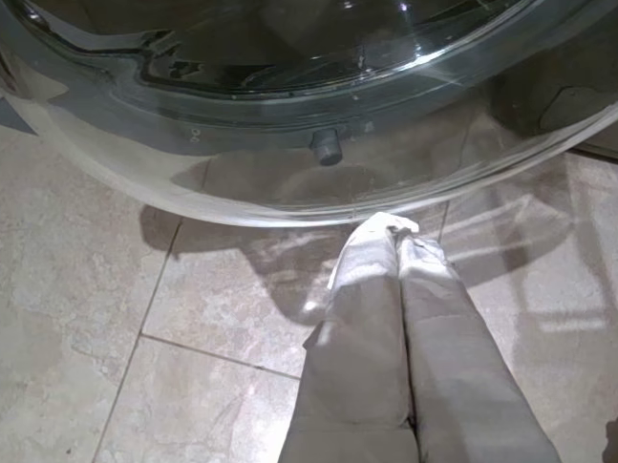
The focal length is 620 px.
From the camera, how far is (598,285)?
2.455ft

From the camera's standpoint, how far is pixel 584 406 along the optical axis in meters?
0.700

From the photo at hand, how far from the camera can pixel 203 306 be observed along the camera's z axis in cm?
77.8

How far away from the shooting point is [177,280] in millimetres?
793

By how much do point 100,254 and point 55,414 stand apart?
0.206m

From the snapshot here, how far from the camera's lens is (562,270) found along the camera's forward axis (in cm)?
75.9

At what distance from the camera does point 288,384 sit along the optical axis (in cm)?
74.2

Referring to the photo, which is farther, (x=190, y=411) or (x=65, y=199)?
(x=65, y=199)

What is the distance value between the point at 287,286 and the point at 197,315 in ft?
0.384

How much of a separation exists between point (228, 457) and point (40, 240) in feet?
1.239

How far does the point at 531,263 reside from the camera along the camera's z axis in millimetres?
764

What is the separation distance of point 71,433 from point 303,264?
34.6 centimetres

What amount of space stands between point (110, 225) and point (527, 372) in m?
0.560

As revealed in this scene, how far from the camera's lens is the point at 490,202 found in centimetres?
79.7

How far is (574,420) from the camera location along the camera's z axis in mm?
696

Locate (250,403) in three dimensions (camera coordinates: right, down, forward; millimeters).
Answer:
(-69, 207, 732)

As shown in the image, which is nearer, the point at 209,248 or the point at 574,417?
the point at 574,417

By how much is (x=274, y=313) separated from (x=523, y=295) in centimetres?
31.0

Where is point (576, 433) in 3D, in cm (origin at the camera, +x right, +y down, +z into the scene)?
(31.2, 23.6, 69.0)

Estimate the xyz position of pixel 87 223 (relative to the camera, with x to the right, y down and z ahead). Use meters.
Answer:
(-0.289, -0.008, 0.829)
